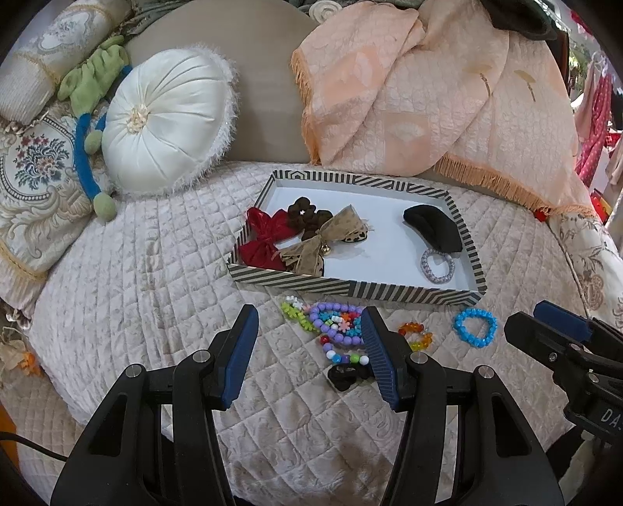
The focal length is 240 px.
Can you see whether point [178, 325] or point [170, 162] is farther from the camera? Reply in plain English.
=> Of the two, point [178, 325] and point [170, 162], the farther is point [170, 162].
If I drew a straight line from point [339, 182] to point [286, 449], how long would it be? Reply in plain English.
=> From point [339, 182] to point [286, 449] it is 15.8 inches.
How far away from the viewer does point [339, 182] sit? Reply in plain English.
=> The distance between the lens and point [339, 182] is 16.3 inches.
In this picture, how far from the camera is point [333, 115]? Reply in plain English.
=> The camera sees point [333, 115] at a depth of 16.3 inches.
